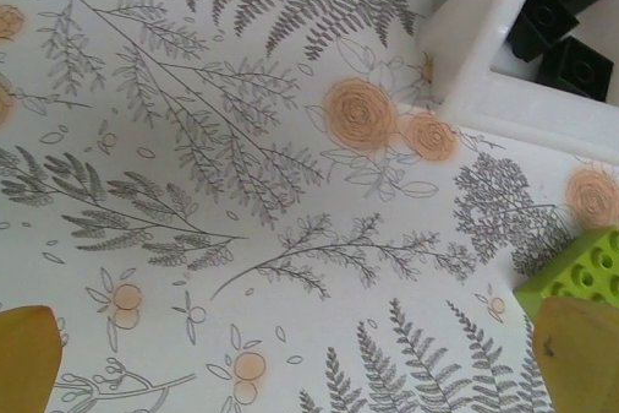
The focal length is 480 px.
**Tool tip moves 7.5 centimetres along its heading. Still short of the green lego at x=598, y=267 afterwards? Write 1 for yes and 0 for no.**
1

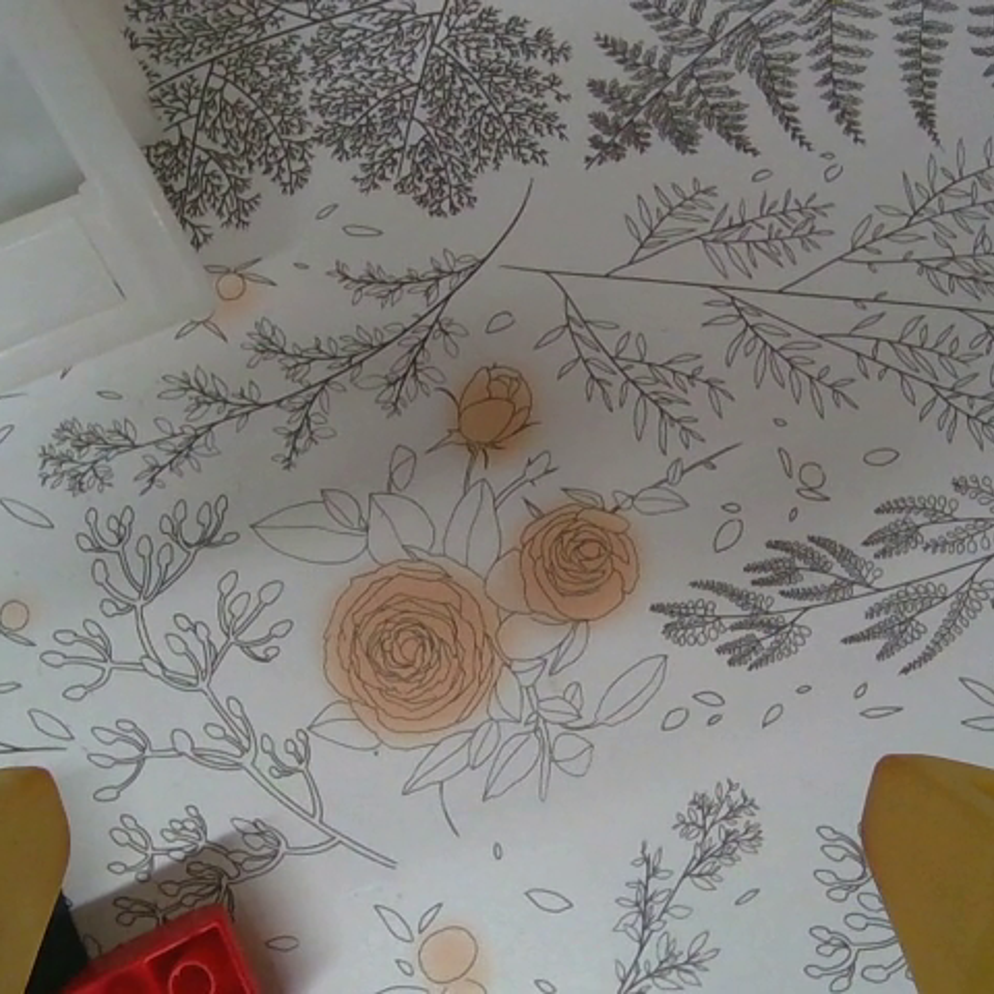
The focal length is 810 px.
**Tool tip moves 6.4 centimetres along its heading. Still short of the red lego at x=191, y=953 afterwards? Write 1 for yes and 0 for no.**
0

